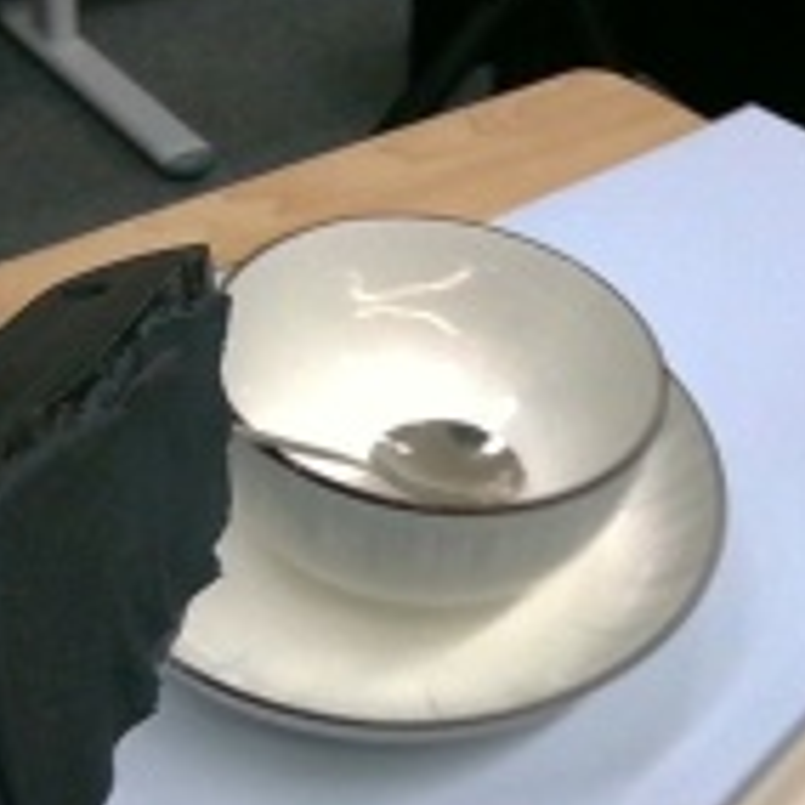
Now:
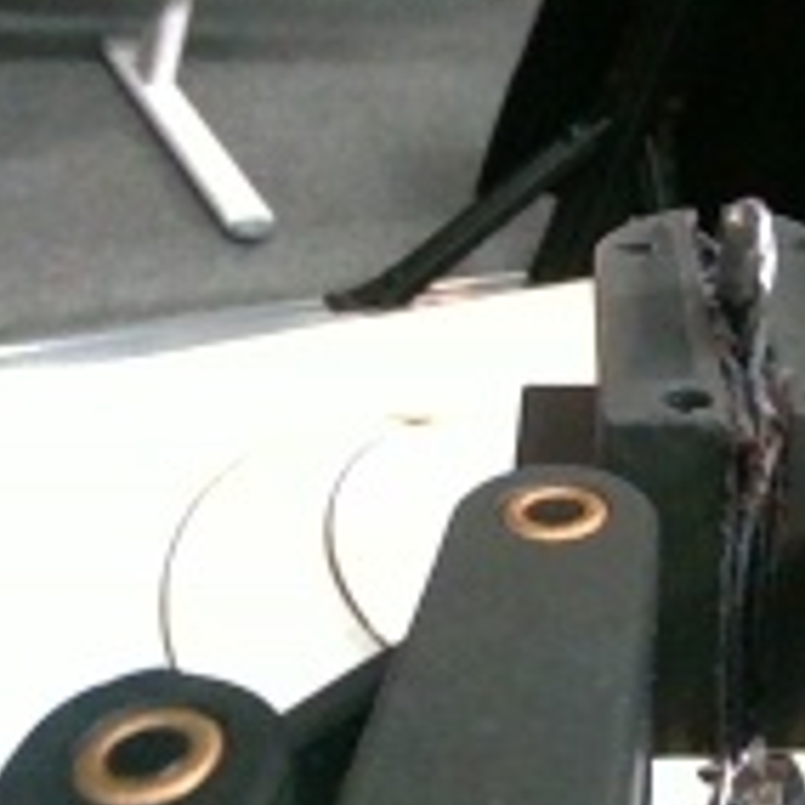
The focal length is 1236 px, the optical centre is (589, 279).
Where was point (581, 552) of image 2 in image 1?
on the gripper
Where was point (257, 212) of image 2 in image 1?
[193, 145]
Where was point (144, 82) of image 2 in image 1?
[46, 40]
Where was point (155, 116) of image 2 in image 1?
[66, 72]
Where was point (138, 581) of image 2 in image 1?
hidden
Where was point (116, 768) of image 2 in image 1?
on the gripper
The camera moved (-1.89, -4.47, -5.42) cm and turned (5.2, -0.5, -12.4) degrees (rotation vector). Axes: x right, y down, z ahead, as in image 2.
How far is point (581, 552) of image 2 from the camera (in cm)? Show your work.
Same point in image 1: it moves with the camera, so can't triangulate
Depth ≈ 7.0 cm
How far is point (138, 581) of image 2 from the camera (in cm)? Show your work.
Same point in image 1: hidden, so can't triangulate
Depth ≈ 39.3 cm
